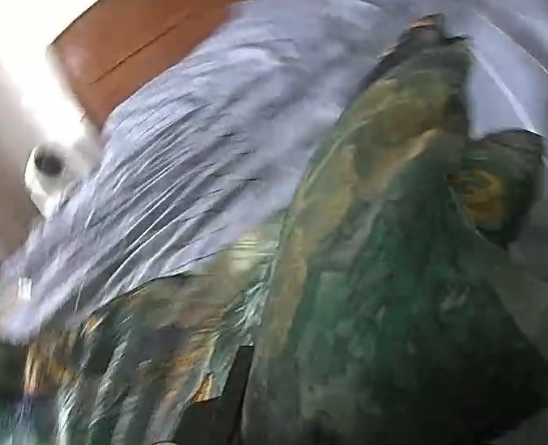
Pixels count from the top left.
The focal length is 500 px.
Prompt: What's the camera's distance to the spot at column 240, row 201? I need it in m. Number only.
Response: 0.619

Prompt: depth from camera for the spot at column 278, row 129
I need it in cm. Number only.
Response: 81.1

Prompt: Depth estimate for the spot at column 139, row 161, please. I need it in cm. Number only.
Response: 125.7

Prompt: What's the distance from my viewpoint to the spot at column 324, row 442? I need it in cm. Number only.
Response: 8.1

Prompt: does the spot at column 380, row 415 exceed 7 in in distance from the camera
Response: nope

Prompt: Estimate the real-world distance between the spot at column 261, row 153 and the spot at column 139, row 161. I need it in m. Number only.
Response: 0.612

